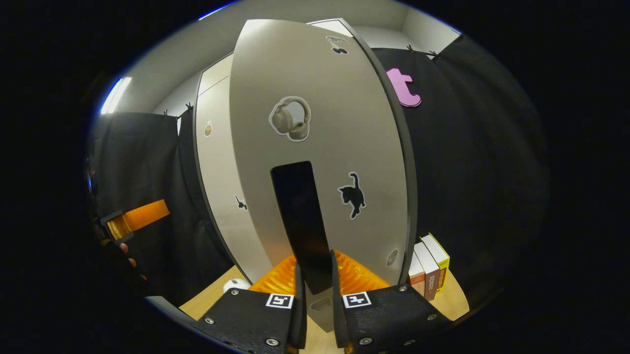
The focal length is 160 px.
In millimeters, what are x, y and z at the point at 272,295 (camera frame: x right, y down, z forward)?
(-25, 76, 65)

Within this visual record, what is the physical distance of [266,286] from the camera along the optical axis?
8.1 centimetres

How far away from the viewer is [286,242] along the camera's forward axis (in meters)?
0.136

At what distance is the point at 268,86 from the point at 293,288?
0.196 meters

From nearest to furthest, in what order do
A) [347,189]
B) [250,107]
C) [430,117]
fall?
[250,107]
[347,189]
[430,117]

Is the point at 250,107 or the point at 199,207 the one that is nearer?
the point at 250,107

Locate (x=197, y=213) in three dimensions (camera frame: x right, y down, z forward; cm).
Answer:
(-67.6, 20.8, 68.7)

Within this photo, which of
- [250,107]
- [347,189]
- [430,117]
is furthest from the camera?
[430,117]

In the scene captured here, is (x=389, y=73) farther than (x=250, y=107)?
Yes

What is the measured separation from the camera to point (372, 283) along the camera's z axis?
0.081m

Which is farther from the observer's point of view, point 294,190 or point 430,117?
point 430,117

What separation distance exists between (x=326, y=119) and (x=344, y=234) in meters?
0.143

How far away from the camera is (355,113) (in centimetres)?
16.8

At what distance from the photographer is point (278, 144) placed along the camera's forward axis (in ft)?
0.437

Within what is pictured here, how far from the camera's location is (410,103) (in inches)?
23.49

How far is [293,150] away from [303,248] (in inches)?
4.11

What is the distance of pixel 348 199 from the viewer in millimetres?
165

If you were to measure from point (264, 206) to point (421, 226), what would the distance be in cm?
82.6

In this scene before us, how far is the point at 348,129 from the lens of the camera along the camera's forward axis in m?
0.164

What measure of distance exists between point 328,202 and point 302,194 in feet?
0.099

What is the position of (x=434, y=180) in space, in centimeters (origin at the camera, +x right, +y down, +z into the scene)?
(57.3, -0.4, 60.9)

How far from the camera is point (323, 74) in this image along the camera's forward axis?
0.147 m

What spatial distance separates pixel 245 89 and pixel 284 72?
0.049m
